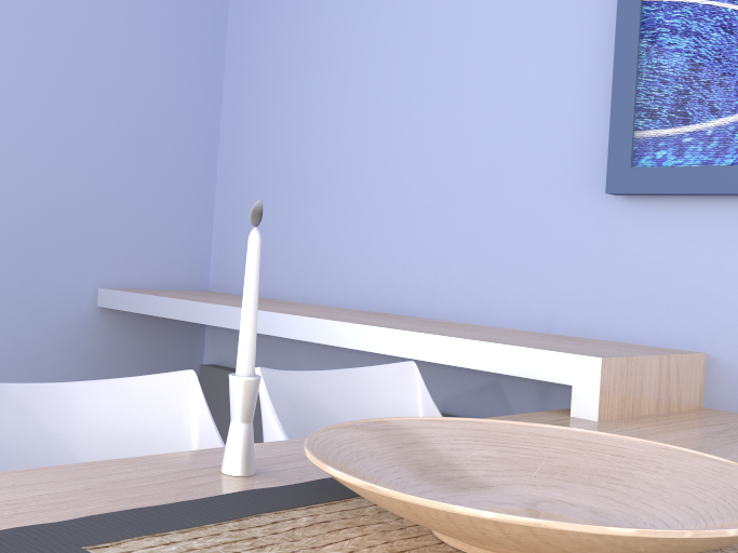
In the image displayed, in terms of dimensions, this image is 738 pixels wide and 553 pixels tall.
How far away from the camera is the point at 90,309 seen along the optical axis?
310 centimetres

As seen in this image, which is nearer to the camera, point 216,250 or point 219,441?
point 219,441

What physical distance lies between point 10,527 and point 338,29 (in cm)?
239

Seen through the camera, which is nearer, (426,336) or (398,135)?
(426,336)

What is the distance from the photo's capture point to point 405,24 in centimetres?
286

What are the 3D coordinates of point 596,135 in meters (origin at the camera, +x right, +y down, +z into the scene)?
(0.57, -0.35, 2.42)

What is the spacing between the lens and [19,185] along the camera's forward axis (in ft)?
9.48

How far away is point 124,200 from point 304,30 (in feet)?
2.72

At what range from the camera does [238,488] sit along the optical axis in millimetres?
1135

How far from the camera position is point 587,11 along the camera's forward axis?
2.45 m

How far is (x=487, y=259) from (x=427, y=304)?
0.80 feet

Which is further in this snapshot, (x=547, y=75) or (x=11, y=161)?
(x=11, y=161)

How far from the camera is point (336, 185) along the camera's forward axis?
3.04m

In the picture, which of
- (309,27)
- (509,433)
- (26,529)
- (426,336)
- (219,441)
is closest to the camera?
(26,529)

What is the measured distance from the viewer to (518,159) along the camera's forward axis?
101 inches

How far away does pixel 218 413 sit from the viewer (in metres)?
3.27

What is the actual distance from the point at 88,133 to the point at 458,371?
1416 millimetres

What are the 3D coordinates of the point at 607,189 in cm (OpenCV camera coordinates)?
(57, -21, 232)

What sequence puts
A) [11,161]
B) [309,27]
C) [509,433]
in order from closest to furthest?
1. [509,433]
2. [11,161]
3. [309,27]

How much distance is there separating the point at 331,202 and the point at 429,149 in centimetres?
42

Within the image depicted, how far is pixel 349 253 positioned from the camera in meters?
2.99

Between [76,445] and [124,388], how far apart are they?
120 millimetres

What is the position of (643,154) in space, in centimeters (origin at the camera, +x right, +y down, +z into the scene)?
(63, -28, 226)
